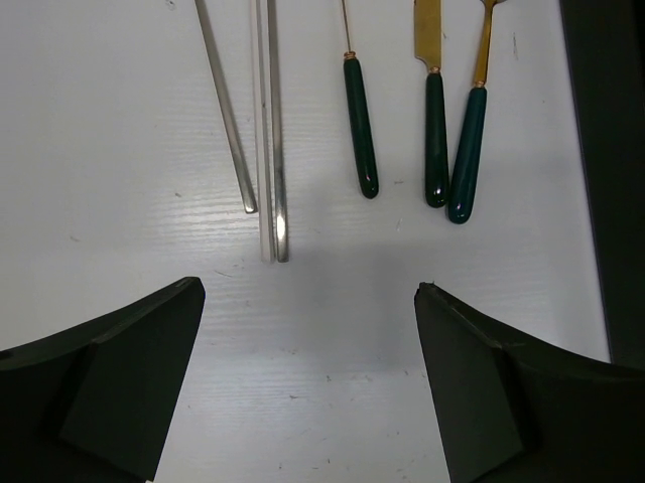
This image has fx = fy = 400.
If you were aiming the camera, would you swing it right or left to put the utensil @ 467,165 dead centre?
Right
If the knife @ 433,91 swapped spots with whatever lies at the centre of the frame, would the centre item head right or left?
Right
